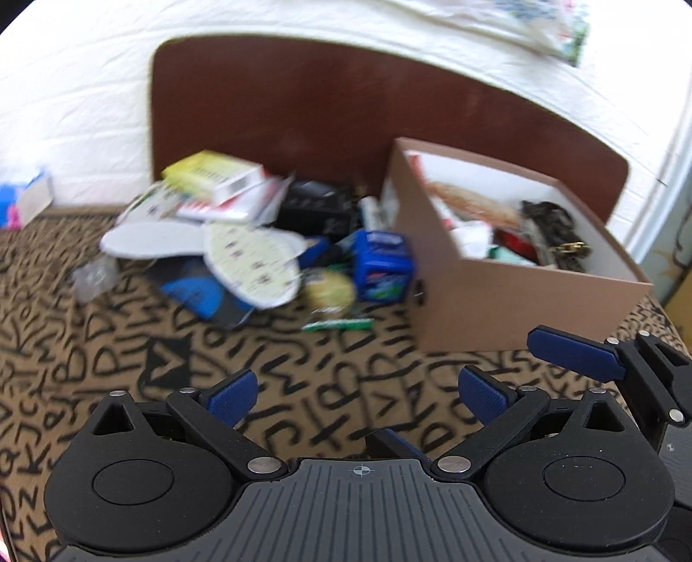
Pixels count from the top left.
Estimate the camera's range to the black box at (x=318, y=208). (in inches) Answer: Depth: 14.6 inches.
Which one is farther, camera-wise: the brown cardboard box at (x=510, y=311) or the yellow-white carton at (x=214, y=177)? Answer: The yellow-white carton is the farther one.
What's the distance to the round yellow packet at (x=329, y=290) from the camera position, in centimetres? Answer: It's 30.9 centimetres away.
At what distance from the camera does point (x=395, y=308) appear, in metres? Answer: Estimated at 0.342 metres.
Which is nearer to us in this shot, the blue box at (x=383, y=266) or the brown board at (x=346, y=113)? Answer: The closer one is the blue box.
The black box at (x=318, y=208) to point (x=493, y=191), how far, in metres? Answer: ~0.284 metres
